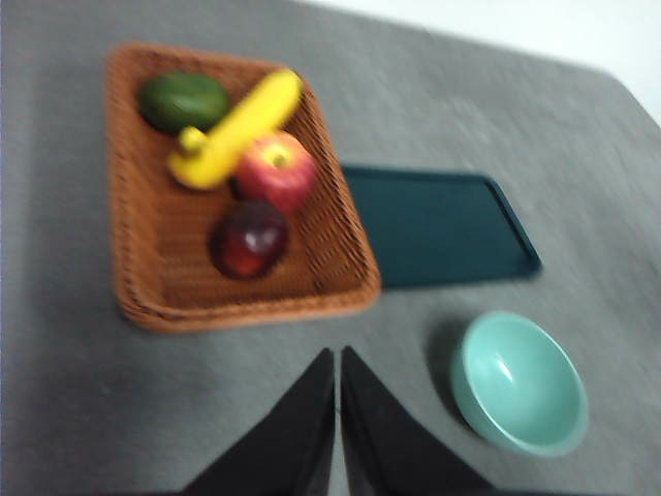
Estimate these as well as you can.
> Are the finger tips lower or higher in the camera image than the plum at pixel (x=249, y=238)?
Lower
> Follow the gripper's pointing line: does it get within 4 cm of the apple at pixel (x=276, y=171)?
No
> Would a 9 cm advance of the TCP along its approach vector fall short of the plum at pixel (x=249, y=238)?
Yes
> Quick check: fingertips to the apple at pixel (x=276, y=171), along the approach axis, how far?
~28.9 cm
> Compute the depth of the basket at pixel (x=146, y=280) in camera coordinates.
~33.1 cm
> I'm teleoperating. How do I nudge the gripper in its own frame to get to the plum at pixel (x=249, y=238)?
Left 6.8 cm / down 4.5 cm / forward 22.8 cm
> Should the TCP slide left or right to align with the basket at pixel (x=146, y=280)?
Left
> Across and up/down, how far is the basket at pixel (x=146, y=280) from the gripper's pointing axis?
Left 13.6 cm / down 6.6 cm
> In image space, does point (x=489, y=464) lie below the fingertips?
Yes
